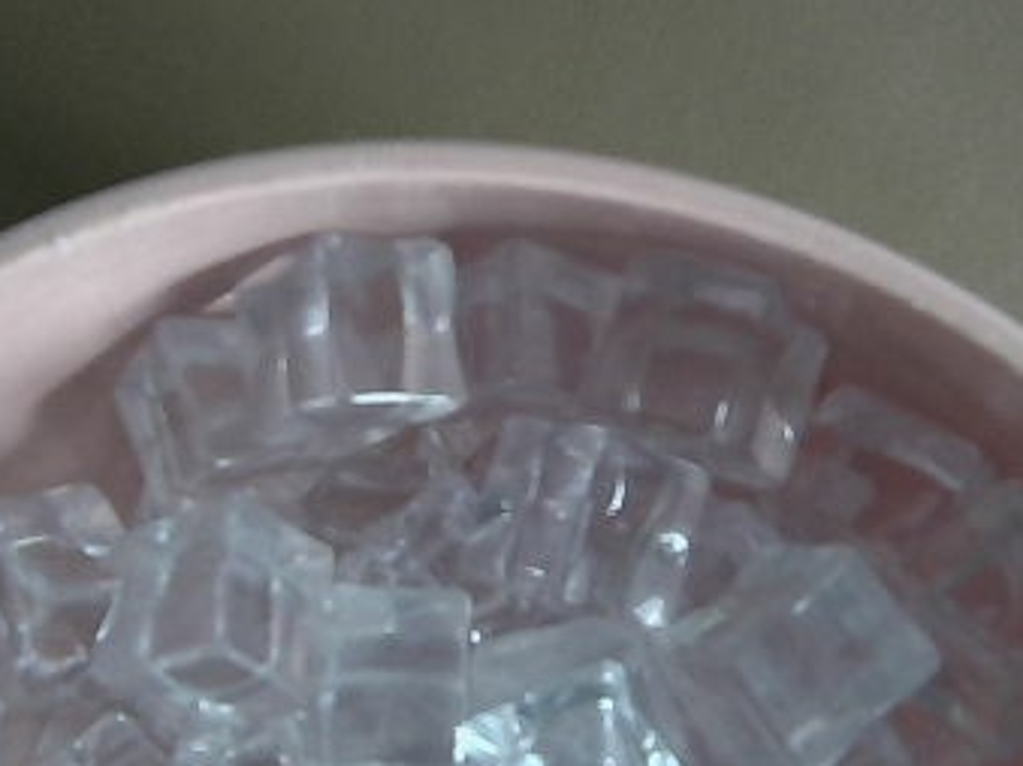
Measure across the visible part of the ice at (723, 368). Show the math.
Real size ≈ 2.7 cm
Opposite edges: (612, 323), (807, 402)
Size in pixels = √((807 - 612)² + (402 - 323)²) = 210 px
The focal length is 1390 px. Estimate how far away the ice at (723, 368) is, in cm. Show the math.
Distance = focal length × real size / size in pixels = 1390 × 2.7 / 210 = 17.9 cm
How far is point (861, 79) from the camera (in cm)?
22.3
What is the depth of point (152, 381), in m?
0.184
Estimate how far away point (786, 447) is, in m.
0.175
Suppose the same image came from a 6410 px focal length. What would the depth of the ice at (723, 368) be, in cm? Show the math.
Distance = focal length × real size / size in pixels = 6410 × 2.7 / 210 = 82.4 cm
